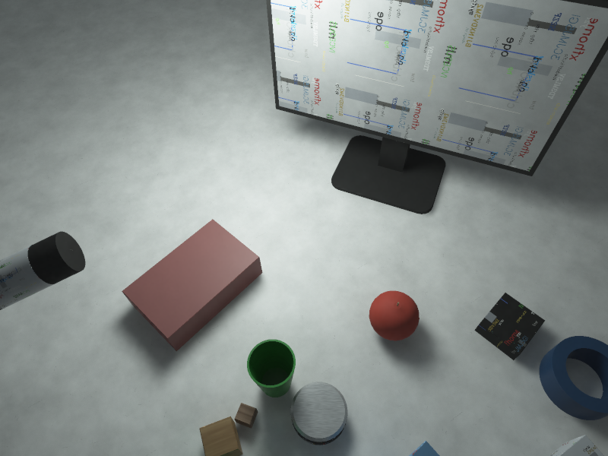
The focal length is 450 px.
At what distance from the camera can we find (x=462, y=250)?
33.81 inches

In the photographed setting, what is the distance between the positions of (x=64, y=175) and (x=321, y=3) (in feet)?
2.18

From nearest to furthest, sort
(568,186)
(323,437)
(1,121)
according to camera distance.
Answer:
(323,437), (568,186), (1,121)

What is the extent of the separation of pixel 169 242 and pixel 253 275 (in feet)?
0.64

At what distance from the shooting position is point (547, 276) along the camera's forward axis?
82.3 centimetres

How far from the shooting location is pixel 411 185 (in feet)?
3.09

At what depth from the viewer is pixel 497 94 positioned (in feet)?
2.39

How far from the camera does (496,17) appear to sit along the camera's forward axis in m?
0.64

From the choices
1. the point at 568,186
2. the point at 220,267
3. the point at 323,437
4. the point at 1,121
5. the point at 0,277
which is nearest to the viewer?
the point at 0,277

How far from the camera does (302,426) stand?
65.0 cm

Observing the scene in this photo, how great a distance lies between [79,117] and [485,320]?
40.19 inches

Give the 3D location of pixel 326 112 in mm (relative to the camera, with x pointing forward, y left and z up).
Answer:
(902, -45, 233)

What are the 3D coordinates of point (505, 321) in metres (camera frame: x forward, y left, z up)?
(0.742, -0.336, -0.156)

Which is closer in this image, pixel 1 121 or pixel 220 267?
pixel 220 267

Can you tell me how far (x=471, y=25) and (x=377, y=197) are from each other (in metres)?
0.37

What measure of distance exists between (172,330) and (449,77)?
612 millimetres

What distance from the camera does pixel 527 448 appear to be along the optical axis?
659 millimetres

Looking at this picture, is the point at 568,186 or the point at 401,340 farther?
the point at 568,186

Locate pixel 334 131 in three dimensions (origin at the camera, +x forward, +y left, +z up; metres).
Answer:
(1.054, -0.071, 0.227)

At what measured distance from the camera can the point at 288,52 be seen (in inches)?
32.47

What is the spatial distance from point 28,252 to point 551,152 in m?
1.03

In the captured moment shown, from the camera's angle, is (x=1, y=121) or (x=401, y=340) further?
(x=1, y=121)

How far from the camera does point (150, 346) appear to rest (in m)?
0.76
